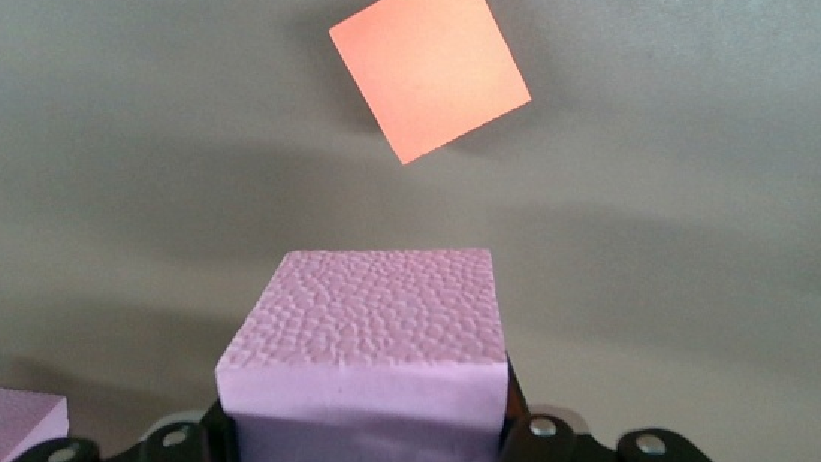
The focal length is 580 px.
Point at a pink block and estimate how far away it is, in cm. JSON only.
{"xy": [365, 356], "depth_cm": 12.3}
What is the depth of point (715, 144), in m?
0.29
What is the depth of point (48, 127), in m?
0.30
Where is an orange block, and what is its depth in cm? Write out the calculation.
Location: (429, 77)
Edge pixels: (363, 95), (496, 27)
Span in the image = √((496 − 363)² + (95 − 27)²) = 149 px
True span ≈ 5.8 cm
Depth = focal length × true span / span in the image = 580 × 5.8 / 149 = 22.6 cm
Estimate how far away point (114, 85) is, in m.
0.30
